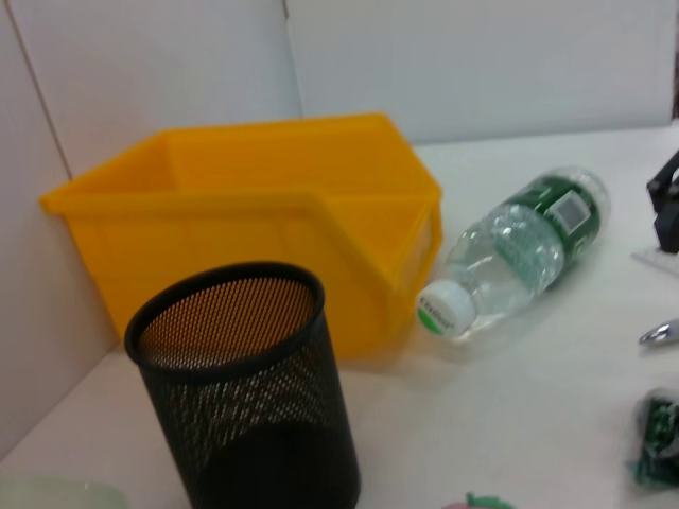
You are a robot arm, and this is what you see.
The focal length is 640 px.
Question: distance from camera to point x=73, y=28 (inches)?
Answer: Point x=73, y=28 sits about 16.7 in away.

Question: Estimate the distance from the camera to the pen holder located at x=246, y=390. Give it in inches.
Answer: 9.3 in, roughly.

Question: Any idea how far point x=144, y=414 is from the pen holder located at x=246, y=390 (inches)?
Answer: Close to 6.7 in.

Question: Say the depth of point x=510, y=256. Give it in inches.
Answer: The camera is 15.2 in from point x=510, y=256.

Question: How far is point x=455, y=326 from me, looking through this camera (inches)?
Answer: I'd say 14.2 in.

Question: Which is at a greater distance from the camera, point x=412, y=454 or point x=379, y=180?
Answer: Point x=379, y=180.

